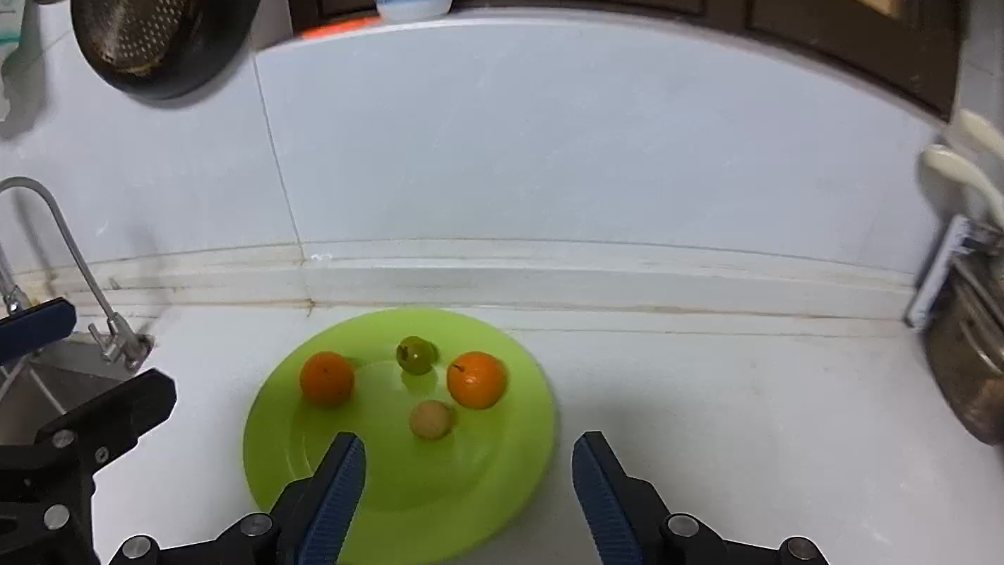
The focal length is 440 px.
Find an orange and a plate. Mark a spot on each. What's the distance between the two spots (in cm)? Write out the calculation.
Orange: pixel (476, 377), depth ≈ 28.8 cm
Plate: pixel (436, 498), depth ≈ 25.5 cm
Offset across the image ≈ 7.7 cm
Depth offset = 28.8 − 25.5 = 3.3 cm
Straight-line distance = √(offset across the image² + depth offset²) = √(7.7² + 3.3²) = 8.4 cm
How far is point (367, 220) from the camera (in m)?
0.36
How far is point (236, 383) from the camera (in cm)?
34.1
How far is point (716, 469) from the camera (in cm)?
25.7
